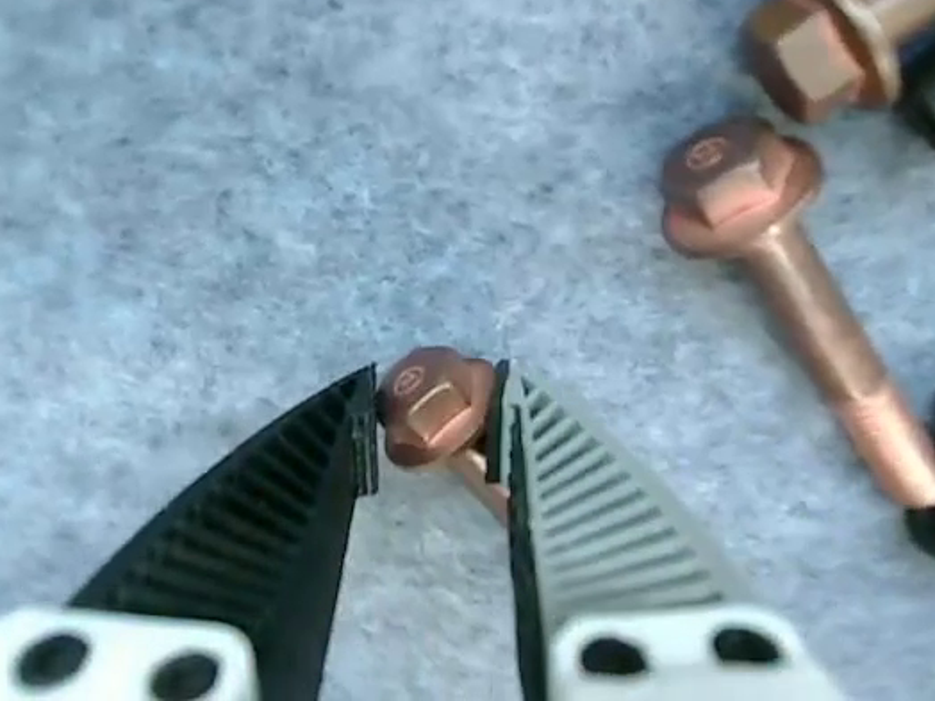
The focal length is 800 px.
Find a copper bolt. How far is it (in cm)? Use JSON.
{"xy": [438, 405], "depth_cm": 11.1}
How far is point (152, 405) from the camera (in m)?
0.133
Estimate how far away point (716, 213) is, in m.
0.096
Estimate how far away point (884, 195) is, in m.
0.111
